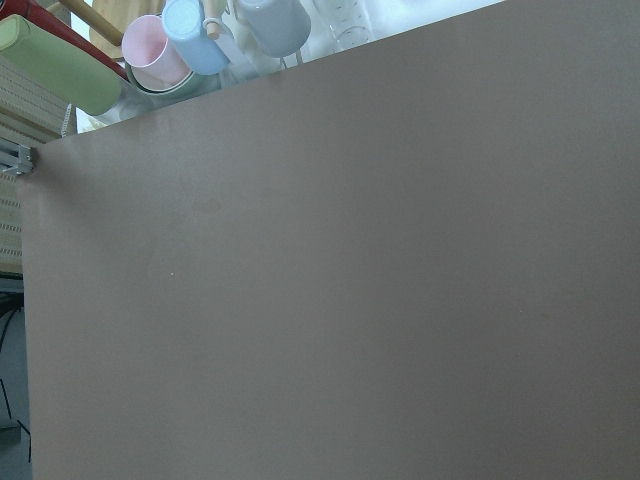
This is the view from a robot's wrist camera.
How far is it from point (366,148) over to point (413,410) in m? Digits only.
0.283
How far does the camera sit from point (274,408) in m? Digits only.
0.505
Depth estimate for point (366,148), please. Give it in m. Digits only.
0.522
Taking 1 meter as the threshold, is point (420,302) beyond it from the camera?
No
